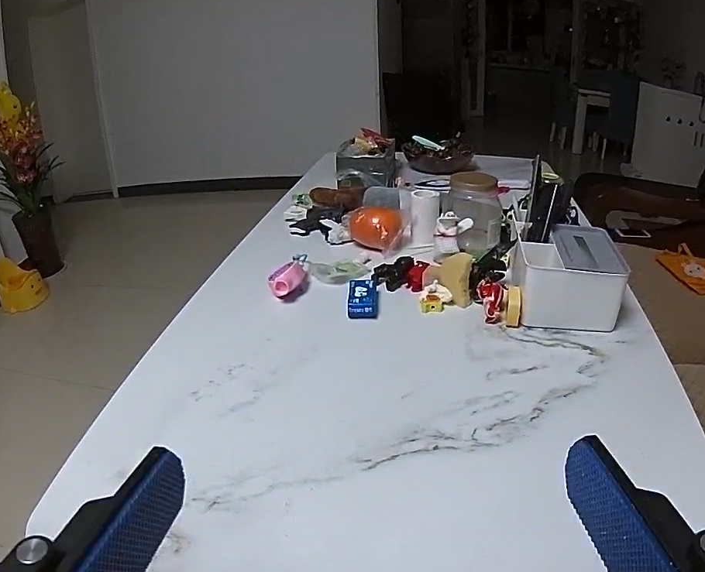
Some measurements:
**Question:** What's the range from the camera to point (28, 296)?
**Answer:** 2.305 meters.

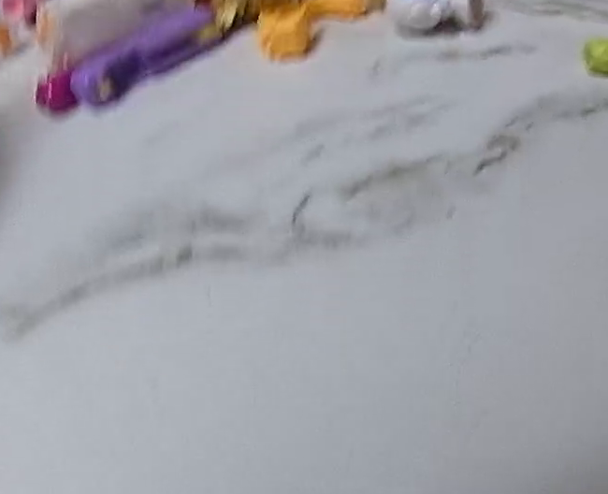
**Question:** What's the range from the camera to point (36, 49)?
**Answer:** 0.433 meters.

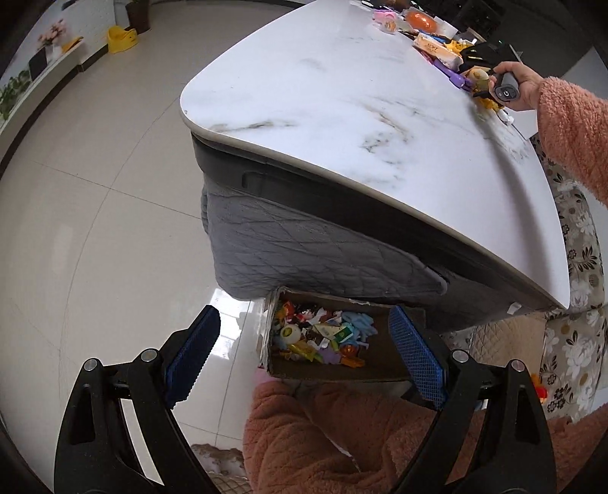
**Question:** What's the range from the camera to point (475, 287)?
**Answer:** 0.301 meters.

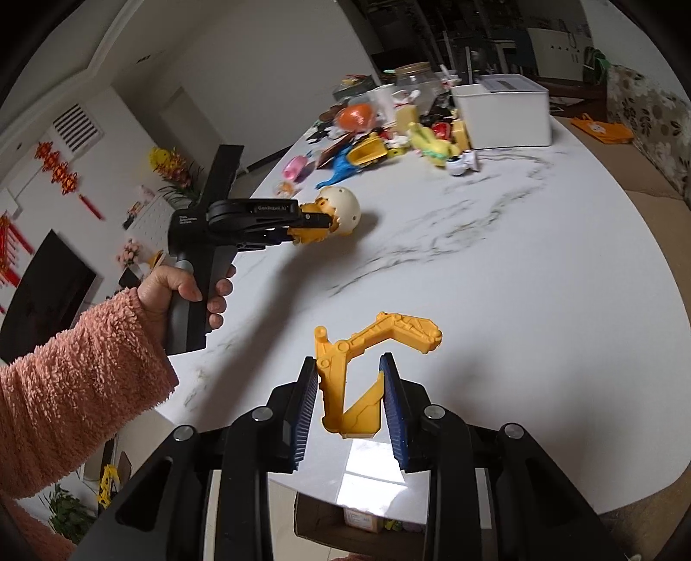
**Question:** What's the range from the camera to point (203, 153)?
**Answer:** 3.399 meters.

